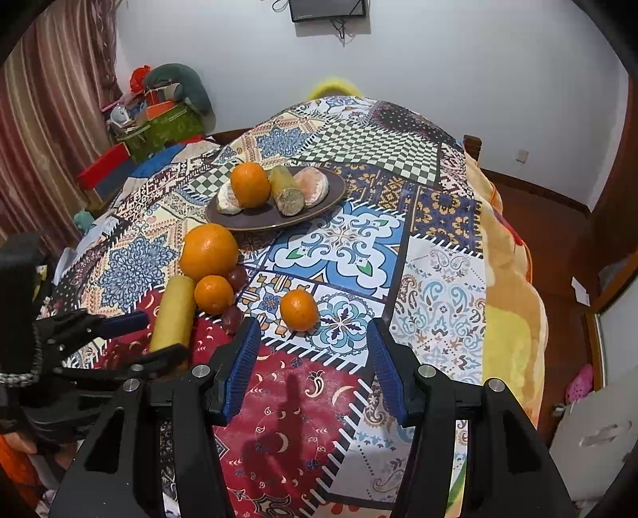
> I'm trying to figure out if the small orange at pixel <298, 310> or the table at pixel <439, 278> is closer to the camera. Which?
The small orange.
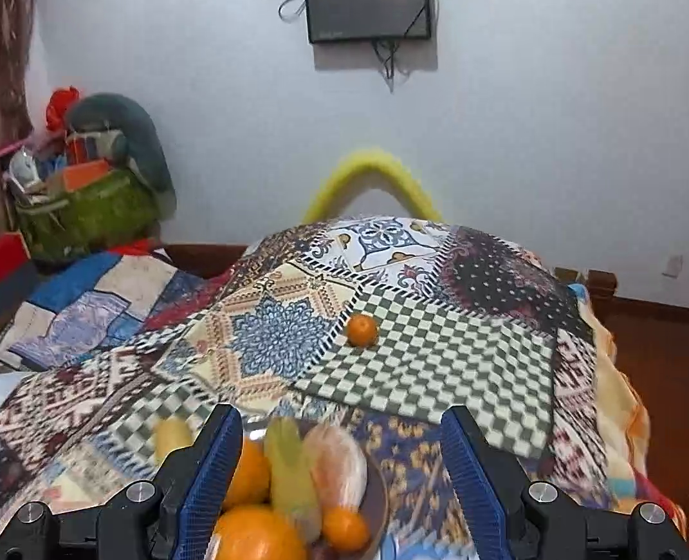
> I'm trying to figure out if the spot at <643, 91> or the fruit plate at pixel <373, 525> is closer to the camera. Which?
The fruit plate at pixel <373, 525>.
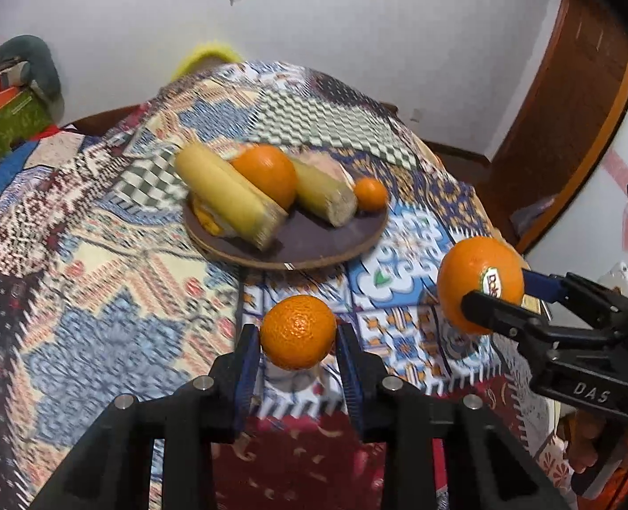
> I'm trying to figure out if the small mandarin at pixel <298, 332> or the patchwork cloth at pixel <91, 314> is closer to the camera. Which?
The small mandarin.
